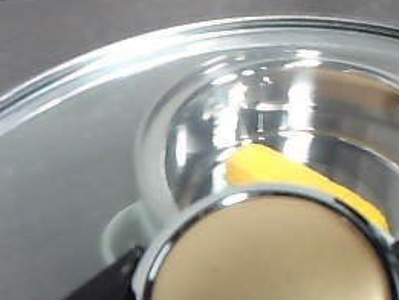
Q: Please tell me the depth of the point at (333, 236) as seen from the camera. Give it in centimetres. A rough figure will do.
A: 10 cm
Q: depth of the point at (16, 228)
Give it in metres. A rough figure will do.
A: 0.59 m
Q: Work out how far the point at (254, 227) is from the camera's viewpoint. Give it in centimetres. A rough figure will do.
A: 10 cm
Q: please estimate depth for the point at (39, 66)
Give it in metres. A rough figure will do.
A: 0.74 m
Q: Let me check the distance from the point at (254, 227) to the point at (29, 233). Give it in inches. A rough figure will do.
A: 20 in
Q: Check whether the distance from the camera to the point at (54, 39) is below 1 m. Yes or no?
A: yes
